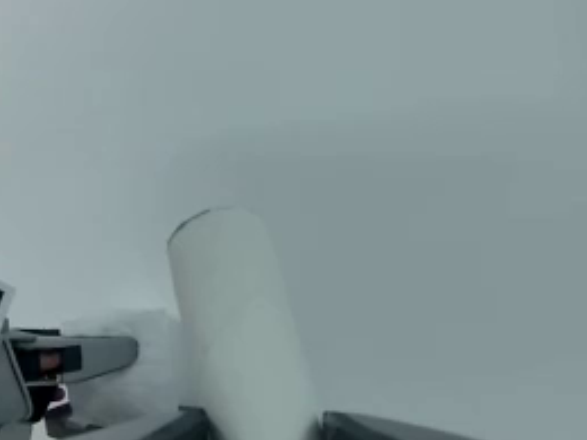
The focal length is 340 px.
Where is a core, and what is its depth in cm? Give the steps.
Pixel: (229, 339)
Edges: (183, 360), (296, 329)
Apparent size = √((296 - 183)² + (360 - 329)²) = 117 px
Physical size ≈ 4.2 cm
Distance = focal length · physical size / apparent size = 340 · 4.2 / 117 = 12.2 cm
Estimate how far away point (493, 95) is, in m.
0.280
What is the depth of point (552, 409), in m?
0.232
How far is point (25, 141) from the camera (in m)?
0.422
